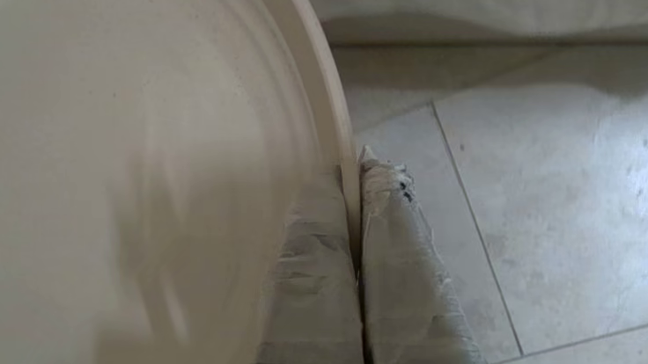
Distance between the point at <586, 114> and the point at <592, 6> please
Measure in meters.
0.281 meters
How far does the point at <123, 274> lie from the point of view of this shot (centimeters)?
17.6 centimeters
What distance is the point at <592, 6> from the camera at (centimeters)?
40.8 centimeters
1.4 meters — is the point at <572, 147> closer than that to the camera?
yes
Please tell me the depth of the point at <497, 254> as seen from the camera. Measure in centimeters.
68.7 centimeters
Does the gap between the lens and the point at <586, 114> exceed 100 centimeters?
no
